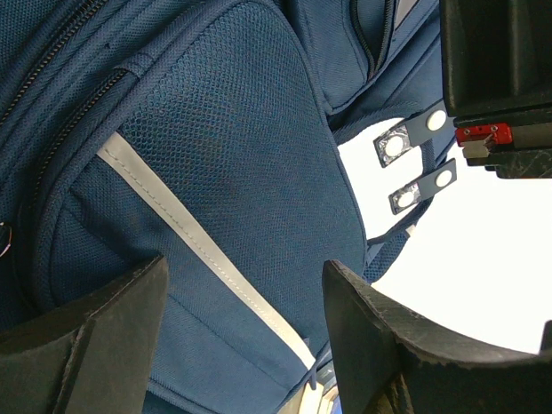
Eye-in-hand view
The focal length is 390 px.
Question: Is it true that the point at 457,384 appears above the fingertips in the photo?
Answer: No.

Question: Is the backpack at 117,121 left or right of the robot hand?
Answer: Left, that's it.

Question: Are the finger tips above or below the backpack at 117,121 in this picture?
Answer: In the picture, the finger tips are below the backpack at 117,121.

